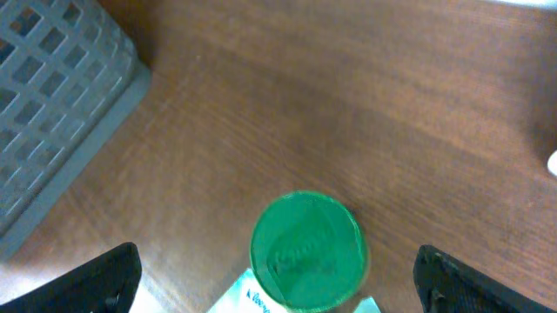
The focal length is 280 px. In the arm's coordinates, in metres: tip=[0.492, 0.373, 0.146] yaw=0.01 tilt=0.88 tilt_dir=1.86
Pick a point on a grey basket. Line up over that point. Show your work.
Grey basket: pixel (74, 76)
Where the gripper would land: (315, 265)
Error right in the picture ≈ -0.247 m
Error up in the picture ≈ 0.185 m
Picture right, in the arm's axes = (cos(yaw), sin(yaw)) = (cos(0.01), sin(0.01)) = (1.000, 0.010)
Picture up, in the arm's axes = (-sin(yaw), cos(yaw)) = (-0.010, 1.000)
Move = error right * picture right + error up * picture up = -0.247 * (1.000, 0.010) + 0.185 * (-0.010, 1.000) = (-0.249, 0.183) m
New position = tip + move = (0.492, 0.373) + (-0.249, 0.183) = (0.243, 0.556) m
Length of the move = sqrt((-0.249)^2 + 0.183^2) = 0.309 m
Lined up to begin with (within 0.02 m)? 0.309 >= 0.02, so no
